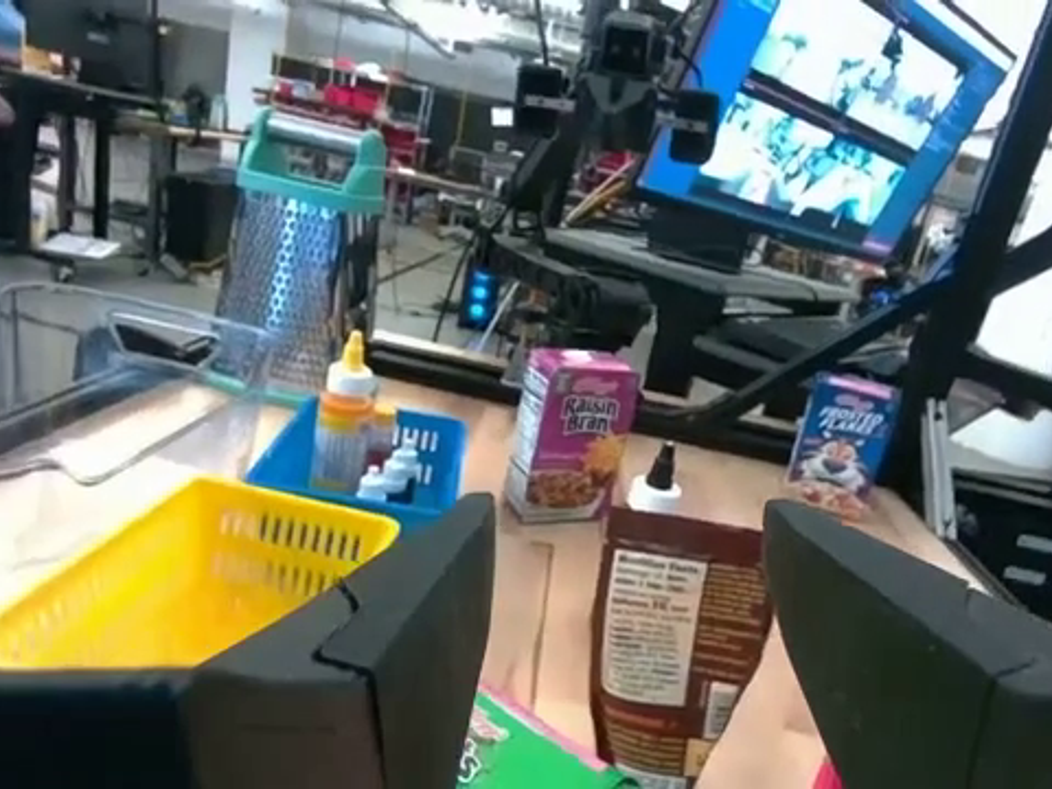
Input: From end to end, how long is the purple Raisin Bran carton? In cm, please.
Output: approximately 13.6 centimeters
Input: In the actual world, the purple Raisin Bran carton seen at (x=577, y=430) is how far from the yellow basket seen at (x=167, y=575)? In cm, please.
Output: approximately 28.3 centimeters
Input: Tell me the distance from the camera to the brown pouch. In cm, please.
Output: approximately 29.7 centimeters
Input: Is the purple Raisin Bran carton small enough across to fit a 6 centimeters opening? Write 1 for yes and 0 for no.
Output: 0
